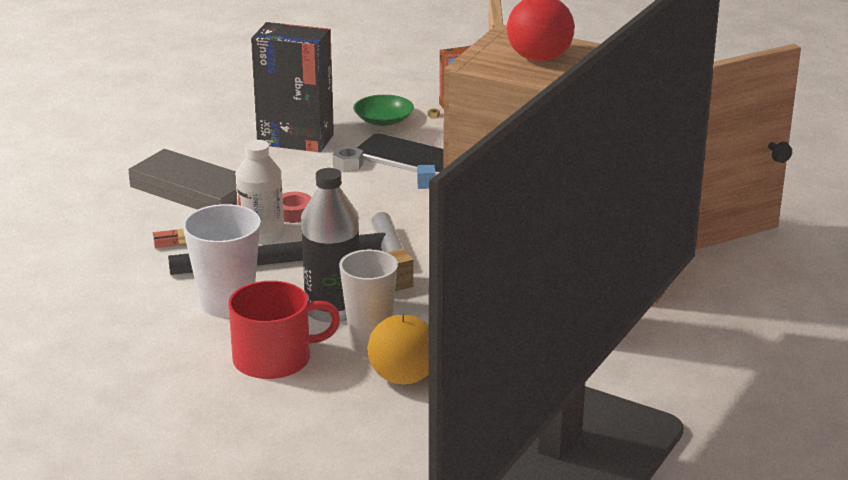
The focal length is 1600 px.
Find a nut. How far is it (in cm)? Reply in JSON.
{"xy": [348, 159], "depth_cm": 224.0}
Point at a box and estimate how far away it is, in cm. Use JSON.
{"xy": [293, 86], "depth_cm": 225.8}
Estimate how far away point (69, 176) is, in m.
2.24
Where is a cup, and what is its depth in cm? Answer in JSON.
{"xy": [219, 257], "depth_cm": 186.7}
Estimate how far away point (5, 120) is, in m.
2.39
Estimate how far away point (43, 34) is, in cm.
268.0
